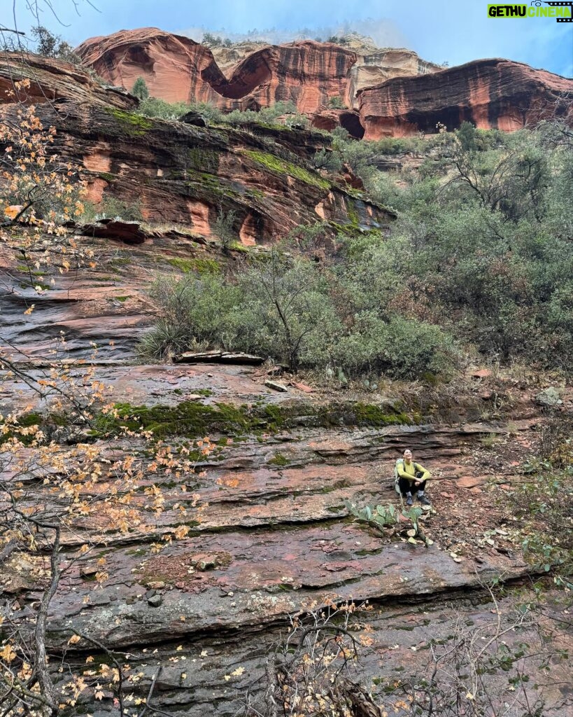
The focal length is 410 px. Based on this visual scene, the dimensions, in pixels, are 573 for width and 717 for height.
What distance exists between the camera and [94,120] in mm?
16984

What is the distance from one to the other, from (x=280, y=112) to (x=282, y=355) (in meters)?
38.8

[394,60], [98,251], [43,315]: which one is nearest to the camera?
[43,315]

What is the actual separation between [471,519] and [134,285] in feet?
33.7

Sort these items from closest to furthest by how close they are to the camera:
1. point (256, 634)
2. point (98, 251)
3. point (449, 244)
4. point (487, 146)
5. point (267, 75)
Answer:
1. point (256, 634)
2. point (98, 251)
3. point (449, 244)
4. point (487, 146)
5. point (267, 75)

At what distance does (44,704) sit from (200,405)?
5555mm

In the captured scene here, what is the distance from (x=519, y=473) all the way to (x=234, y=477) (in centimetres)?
532

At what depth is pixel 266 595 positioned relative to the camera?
503 cm

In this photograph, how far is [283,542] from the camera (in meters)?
5.86

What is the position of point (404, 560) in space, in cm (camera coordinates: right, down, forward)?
(164, 281, 576)

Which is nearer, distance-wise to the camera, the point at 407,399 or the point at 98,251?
the point at 407,399

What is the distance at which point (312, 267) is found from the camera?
15.1 m

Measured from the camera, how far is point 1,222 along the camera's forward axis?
4258mm

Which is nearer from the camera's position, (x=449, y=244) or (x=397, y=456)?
(x=397, y=456)

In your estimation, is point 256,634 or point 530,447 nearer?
point 256,634

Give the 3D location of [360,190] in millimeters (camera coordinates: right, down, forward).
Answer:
(5059, -11478, 28219)

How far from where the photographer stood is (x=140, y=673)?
407 centimetres

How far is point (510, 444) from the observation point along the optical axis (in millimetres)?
8625

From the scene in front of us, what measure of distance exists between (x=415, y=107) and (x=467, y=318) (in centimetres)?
4910

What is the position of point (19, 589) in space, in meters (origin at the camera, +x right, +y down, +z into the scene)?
(-3.05, 2.63, 4.72)

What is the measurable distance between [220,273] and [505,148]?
23894 mm

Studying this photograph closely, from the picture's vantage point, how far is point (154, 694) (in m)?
4.07

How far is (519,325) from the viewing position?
1145cm
